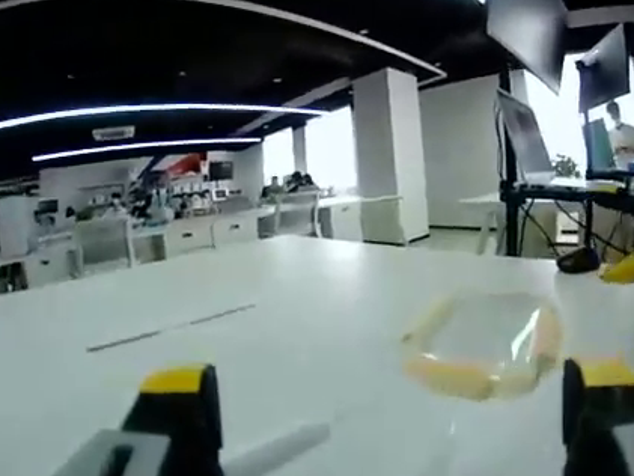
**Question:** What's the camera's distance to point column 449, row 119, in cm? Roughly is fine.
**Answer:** Approximately 439 centimetres.

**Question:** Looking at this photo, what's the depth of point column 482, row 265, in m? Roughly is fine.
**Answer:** It's about 0.55 metres away.

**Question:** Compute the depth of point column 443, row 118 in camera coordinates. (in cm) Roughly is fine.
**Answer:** Roughly 446 centimetres from the viewpoint.

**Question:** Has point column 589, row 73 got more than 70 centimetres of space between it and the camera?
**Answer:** yes

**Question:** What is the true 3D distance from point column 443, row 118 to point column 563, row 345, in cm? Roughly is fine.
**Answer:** roughly 498 centimetres

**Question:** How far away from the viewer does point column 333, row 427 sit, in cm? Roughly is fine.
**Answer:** Its depth is about 22 centimetres.

